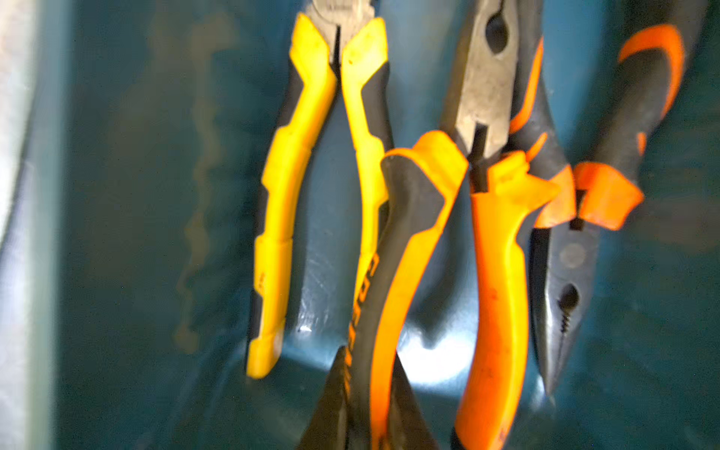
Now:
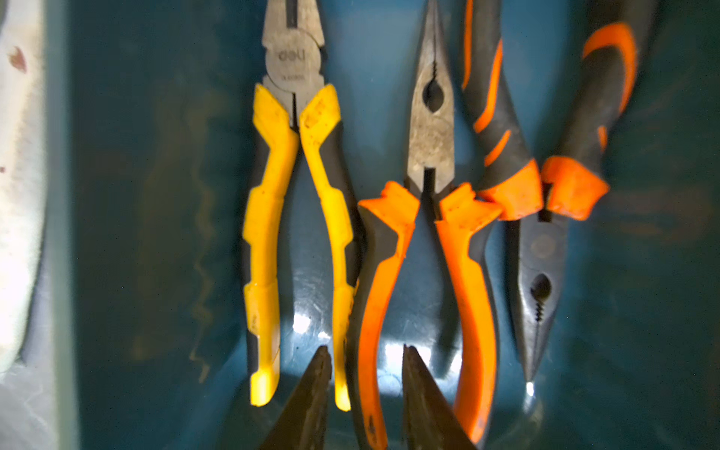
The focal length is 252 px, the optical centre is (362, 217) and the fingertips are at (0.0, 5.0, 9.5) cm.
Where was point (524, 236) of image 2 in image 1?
[553, 244]
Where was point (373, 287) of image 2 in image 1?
[401, 267]
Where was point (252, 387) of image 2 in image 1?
[250, 355]
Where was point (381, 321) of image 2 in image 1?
[405, 312]
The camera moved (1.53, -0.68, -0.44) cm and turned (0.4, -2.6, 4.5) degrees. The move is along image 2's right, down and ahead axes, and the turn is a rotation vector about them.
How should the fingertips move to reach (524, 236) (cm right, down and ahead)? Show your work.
Match in image 1: (553, 244)
Lens distortion: small
Without the rotation = (553, 244) rotated by (-0.4, 2.6, -4.5) degrees = (573, 231)
Shift in x = 573 - 524 = 49 px
Pixels from centre = 573 - 362 = 211 px
Depth = (focal length * move right - pixels from centre * move ahead) / shift = (252 * 1.53 - 211 * (-0.44)) / 49 = (385.56 - (-92.84)) / 49 = 478.4 / 49 = 9.8 cm
Right of the camera = (x - centre x) * depth / focal length = (524 - 362) * 9.8 / 252 = 6.3 cm
Down from the camera = (y - centre y) * depth / focal length = (236 - 217) * 9.8 / 252 = 0.7 cm
Offset = (right, down, depth) - fingertips = (6.3, 0.7, 9.8) - (0.0, 5.0, 9.5) = (6.3, -4.3, 0.3) cm
Between the fingers? no
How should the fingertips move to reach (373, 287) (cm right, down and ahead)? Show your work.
Match in image 1: (401, 267)
Lens distortion: small
Without the rotation = (401, 267) rotated by (-0.4, 2.6, -4.5) degrees = (417, 266)
Shift in x = 417 - 373 = 44 px
Pixels from centre = 417 - 362 = 55 px
Depth = (focal length * move right - pixels from centre * move ahead) / shift = (252 * 1.53 - 55 * (-0.44)) / 44 = (385.56 - (-24.2)) / 44 = 409.76 / 44 = 9.3 cm
Right of the camera ≈ 0.4 cm
Down from the camera ≈ 2.4 cm
Offset = (right, down, depth) - fingertips = (0.4, 2.4, 9.3) - (0.0, 5.0, 9.5) = (0.4, -2.6, -0.2) cm
Between the fingers? no
